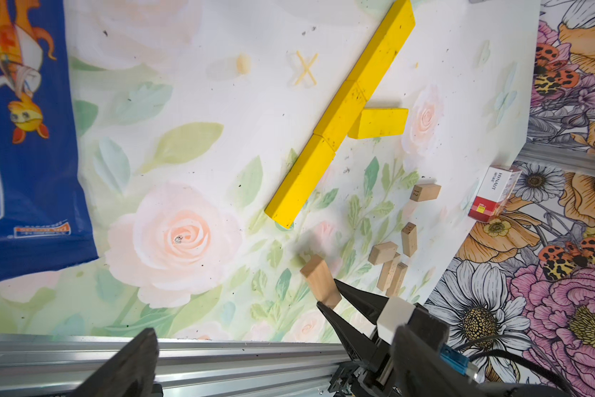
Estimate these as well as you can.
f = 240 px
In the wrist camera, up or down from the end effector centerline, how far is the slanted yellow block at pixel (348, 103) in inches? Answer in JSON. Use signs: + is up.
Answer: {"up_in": 3}
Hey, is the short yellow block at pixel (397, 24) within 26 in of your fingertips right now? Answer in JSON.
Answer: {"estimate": true}
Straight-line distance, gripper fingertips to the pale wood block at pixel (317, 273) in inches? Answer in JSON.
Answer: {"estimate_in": 8}
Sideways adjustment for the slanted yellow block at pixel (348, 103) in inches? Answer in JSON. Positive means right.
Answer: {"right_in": 3}
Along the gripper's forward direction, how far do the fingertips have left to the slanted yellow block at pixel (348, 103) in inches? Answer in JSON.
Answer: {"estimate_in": 7}
